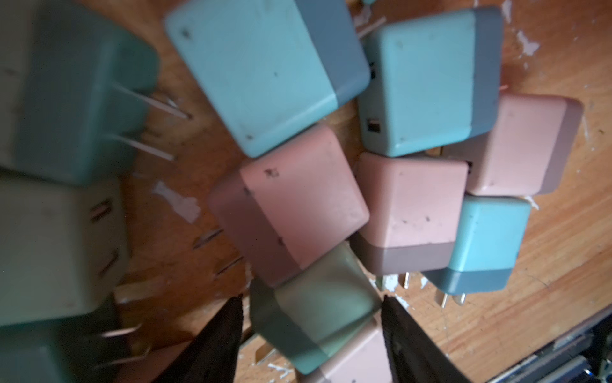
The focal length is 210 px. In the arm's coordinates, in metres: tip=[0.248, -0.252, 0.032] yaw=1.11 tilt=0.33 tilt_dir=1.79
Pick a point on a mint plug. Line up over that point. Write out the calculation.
Mint plug: pixel (324, 288)
Spot straight below the gripper: (309, 306)
Gap right in the picture: about 0.004 m
Gap up in the picture: about 0.017 m
Picture right, in the arm's axes = (cos(yaw), sin(yaw)) = (cos(1.11), sin(1.11)) = (0.445, 0.896)
Picture up, in the arm's axes = (-sin(yaw), cos(yaw)) = (-0.896, 0.445)
Move = gap right * picture right + gap up * picture up = 0.004 * (0.445, 0.896) + 0.017 * (-0.896, 0.445) = (-0.013, 0.011) m
Target = tip + move = (0.248, -0.252) + (-0.013, 0.011) = (0.235, -0.241) m
Distance to move = sqrt((-0.013)^2 + 0.011^2) = 0.017 m
Already lined up (within 0.02 m)? 0.017 < 0.02, so yes
